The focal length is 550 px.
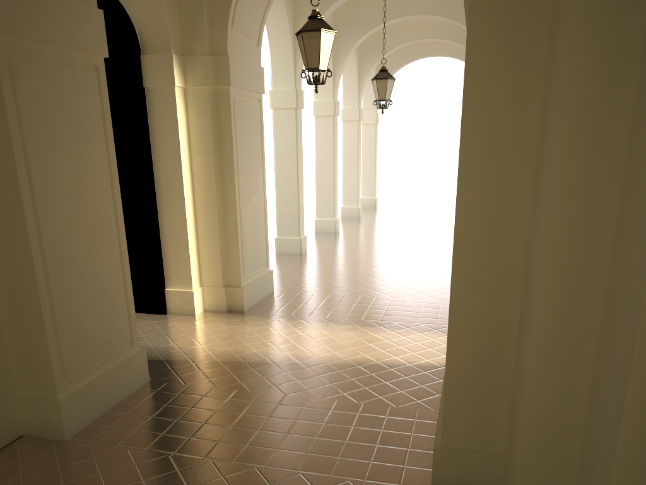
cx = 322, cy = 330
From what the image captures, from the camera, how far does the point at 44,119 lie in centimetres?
488

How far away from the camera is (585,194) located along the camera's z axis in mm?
2697

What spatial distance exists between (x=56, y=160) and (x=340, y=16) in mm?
13588

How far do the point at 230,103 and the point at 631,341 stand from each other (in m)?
7.71

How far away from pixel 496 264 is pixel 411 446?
209cm

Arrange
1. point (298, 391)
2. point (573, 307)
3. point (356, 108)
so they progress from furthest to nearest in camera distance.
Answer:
1. point (356, 108)
2. point (298, 391)
3. point (573, 307)

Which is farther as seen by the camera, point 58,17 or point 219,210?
point 219,210

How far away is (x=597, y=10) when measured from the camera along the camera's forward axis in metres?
2.46

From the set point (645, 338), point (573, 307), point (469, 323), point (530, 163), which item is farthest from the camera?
point (469, 323)

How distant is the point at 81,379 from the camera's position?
5613 millimetres

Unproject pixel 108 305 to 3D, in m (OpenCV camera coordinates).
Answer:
(-2.31, -0.27, 5.94)

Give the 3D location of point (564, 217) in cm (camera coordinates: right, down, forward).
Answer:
(120, -56, 275)

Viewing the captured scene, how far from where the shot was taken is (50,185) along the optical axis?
16.5 feet

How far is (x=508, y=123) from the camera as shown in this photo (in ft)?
11.7

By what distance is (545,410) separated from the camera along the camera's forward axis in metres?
3.08

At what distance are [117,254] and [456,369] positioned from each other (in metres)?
3.91

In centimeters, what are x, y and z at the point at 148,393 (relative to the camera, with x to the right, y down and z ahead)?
(-203, 72, 642)

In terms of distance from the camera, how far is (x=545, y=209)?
114 inches

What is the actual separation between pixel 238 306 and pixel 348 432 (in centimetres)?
458

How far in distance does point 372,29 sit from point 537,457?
51.8ft

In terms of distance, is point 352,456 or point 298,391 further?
point 298,391

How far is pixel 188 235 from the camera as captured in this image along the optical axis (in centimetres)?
895

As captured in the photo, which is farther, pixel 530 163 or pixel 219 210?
pixel 219 210
